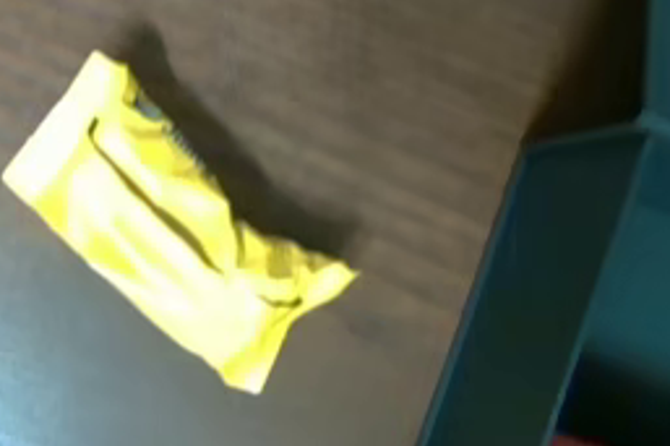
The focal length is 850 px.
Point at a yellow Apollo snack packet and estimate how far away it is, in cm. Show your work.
Location: (220, 280)
Edges: (118, 287), (213, 180)
Apparent size = √((213 - 118)² + (287 - 180)²) = 143 px
Physical size ≈ 4.8 cm
Distance = focal length · physical size / apparent size = 850 · 4.8 / 143 = 28.5 cm
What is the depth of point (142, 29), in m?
0.308
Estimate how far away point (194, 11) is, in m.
0.309
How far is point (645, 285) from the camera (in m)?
0.321
